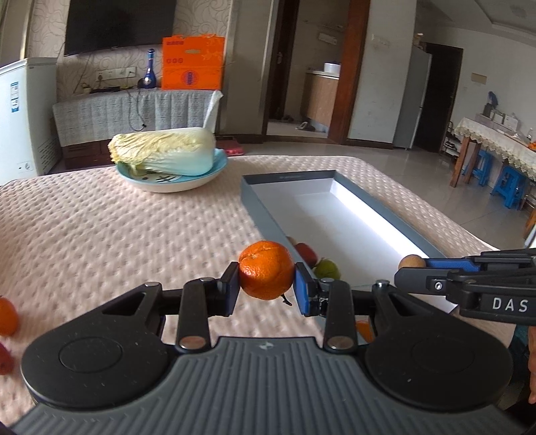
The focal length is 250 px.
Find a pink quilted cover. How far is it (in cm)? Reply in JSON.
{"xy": [82, 237], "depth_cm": 25.8}
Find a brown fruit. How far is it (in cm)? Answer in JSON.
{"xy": [412, 260], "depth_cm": 16.7}
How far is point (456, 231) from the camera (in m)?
0.38
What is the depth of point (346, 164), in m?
0.61
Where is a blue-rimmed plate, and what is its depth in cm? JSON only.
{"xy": [176, 183], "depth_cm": 35.5}
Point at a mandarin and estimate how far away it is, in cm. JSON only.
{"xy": [267, 265], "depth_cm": 14.2}
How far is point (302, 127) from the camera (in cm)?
311.8
